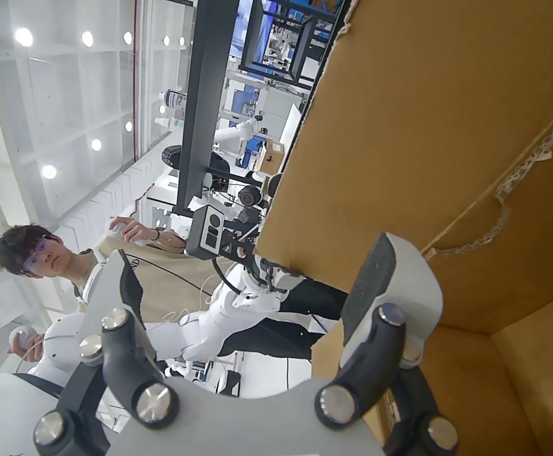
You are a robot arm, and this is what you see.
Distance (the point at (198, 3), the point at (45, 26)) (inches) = 182.8
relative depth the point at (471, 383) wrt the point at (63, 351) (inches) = -7.4
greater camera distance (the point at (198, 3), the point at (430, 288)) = point at (198, 3)
